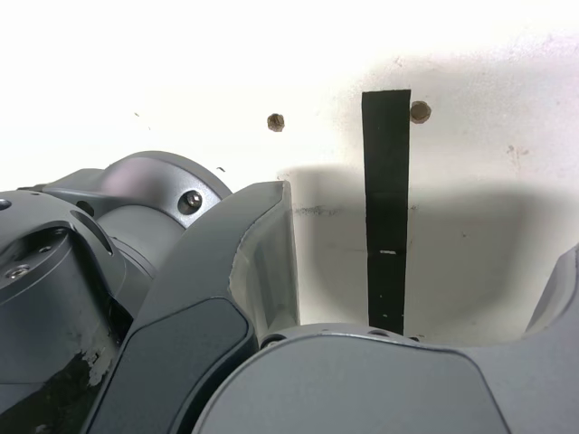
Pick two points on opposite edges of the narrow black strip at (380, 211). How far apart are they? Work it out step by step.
Actual span ≈ 2.0 cm
Edge pixels: (365, 211), (407, 211)
Span in pixels = 407 − 365 = 42 px
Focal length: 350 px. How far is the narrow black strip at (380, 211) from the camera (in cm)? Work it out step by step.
Depth = focal length × actual span / span in pixels = 350 × 2.0 / 42 = 16.7 cm
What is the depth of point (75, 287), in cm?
12.1
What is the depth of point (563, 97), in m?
0.132
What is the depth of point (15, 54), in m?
0.191
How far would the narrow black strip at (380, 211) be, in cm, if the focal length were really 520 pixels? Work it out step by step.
Depth = focal length × actual span / span in pixels = 520 × 2.0 / 42 = 24.8 cm
